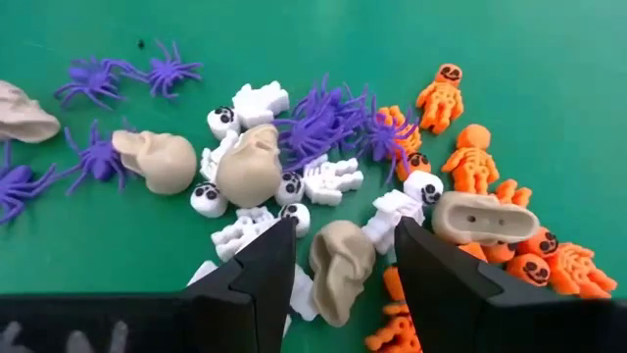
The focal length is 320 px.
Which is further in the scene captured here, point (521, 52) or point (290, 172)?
point (521, 52)

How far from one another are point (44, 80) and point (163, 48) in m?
0.052

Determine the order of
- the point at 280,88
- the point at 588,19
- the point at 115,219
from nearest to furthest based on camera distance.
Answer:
the point at 115,219 < the point at 280,88 < the point at 588,19

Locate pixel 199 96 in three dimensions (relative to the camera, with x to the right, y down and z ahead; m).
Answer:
(-0.052, -0.036, 0.144)

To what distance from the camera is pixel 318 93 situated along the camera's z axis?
0.149 meters

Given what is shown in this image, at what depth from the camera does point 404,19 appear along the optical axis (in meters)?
0.175

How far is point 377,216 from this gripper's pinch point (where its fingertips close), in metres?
0.018

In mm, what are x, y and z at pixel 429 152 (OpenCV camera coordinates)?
(53, -11, 147)

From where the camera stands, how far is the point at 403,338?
0.107 metres

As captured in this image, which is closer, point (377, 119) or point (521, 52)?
point (377, 119)

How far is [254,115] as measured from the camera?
133mm

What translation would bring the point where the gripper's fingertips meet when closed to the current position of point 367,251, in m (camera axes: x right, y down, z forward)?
(0.008, 0.007, 0.001)

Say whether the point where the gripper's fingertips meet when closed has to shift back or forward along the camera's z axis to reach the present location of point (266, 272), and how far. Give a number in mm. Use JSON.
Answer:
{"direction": "back", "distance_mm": 40}

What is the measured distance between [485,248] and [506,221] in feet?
0.043

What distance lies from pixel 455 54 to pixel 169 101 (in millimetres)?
146

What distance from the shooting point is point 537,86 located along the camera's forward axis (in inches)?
6.69

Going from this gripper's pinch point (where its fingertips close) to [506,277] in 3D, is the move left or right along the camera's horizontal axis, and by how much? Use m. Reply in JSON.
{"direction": "right", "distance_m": 0.030}

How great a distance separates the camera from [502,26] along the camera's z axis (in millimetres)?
183

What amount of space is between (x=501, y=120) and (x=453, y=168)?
0.045 meters

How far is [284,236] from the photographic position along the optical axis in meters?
0.090

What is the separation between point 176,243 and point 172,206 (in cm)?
1.5

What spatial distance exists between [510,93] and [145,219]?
183mm

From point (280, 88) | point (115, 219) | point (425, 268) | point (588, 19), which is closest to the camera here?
point (425, 268)

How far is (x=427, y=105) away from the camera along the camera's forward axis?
0.151 metres

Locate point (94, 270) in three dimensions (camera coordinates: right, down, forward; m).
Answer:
(-0.078, 0.033, 0.113)

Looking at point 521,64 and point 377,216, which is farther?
point 521,64

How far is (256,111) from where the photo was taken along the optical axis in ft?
0.437
